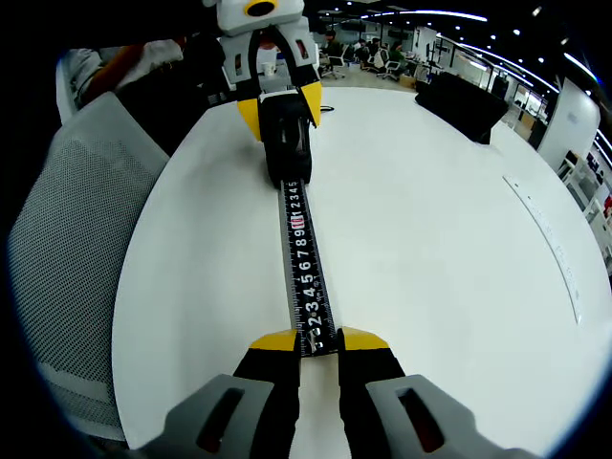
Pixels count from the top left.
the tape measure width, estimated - 26 mm
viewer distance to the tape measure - 120 mm
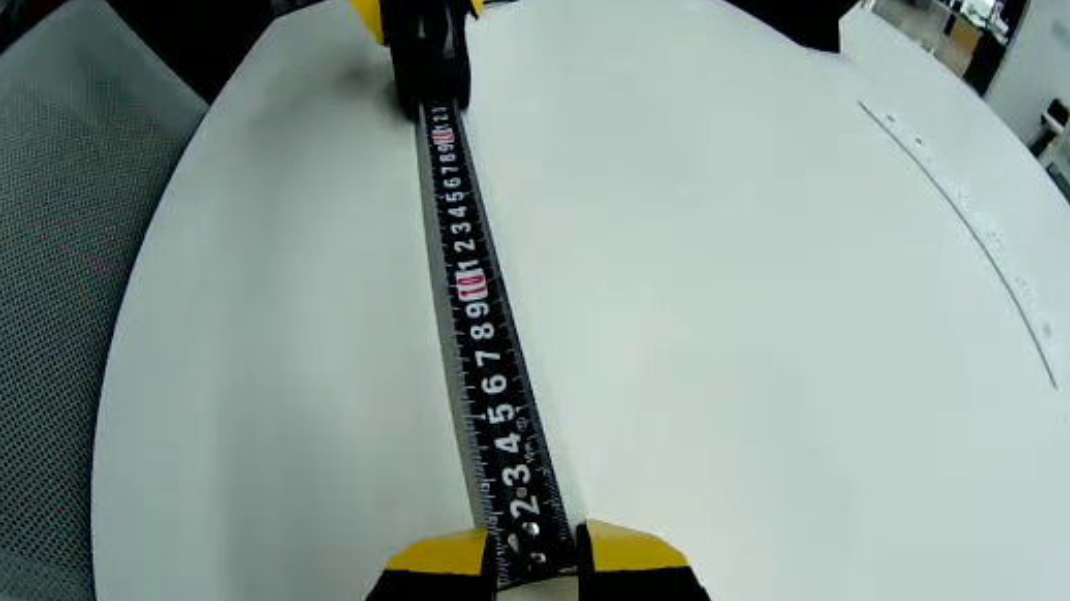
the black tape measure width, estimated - 25 mm
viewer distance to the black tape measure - 128 mm
